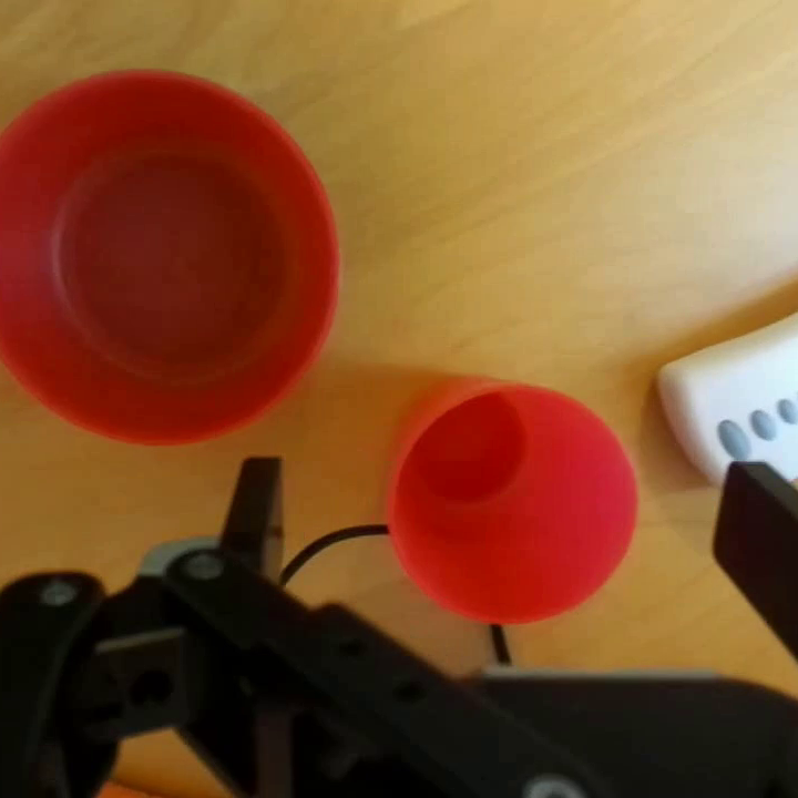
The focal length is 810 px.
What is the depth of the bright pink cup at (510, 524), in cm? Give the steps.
Actual span ≈ 9.3 cm
Edges: (500, 624), (525, 384)
Span in pixels = √((525 − 500)² + (624 − 384)²) = 241 px
Depth = focal length × actual span ÷ span in pixels = 810 × 9.3 ÷ 241 = 31.3 cm
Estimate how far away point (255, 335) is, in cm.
31.3
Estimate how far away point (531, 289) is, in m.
0.320
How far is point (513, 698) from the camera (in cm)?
9.0
